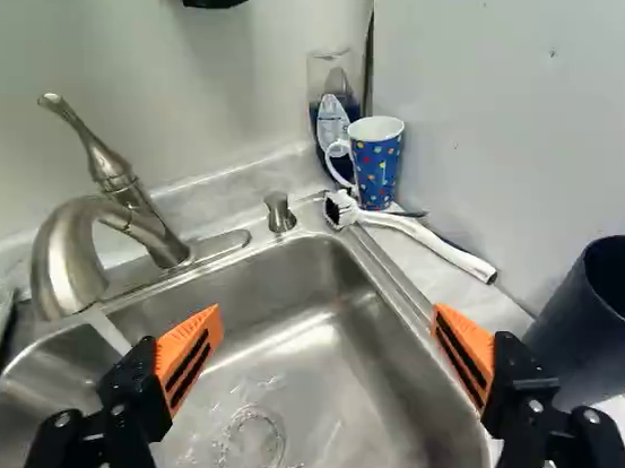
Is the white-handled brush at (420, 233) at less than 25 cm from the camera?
no
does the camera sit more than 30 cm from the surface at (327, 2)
yes
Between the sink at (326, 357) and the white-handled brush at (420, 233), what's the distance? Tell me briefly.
Around 29.8 cm, point to point.
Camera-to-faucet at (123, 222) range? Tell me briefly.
It's 32.3 cm away.
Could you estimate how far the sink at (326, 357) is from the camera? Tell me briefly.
51.3 cm from the camera.
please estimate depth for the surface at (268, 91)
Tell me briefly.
47.9 cm from the camera.
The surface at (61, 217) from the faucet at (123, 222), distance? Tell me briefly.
Around 8.8 cm, point to point.
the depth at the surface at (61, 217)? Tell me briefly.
I'd estimate 23.5 cm.
